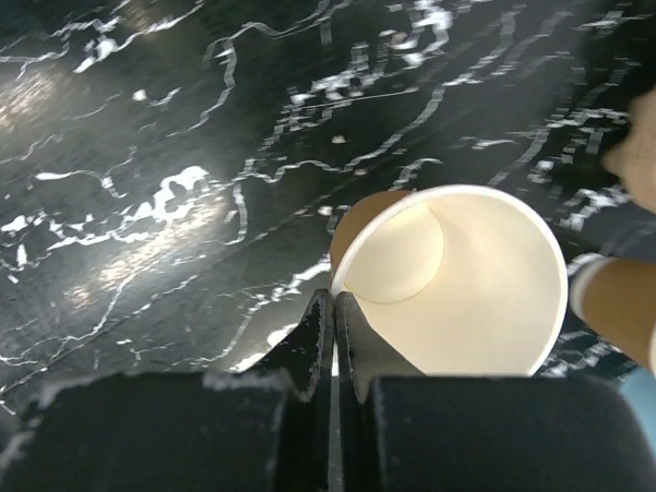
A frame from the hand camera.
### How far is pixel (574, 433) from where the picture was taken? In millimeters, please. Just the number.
31

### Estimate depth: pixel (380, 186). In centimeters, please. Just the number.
30.2

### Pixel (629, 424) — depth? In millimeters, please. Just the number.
32

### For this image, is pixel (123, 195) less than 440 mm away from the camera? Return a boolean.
true

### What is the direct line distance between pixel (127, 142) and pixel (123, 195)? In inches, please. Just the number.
1.3

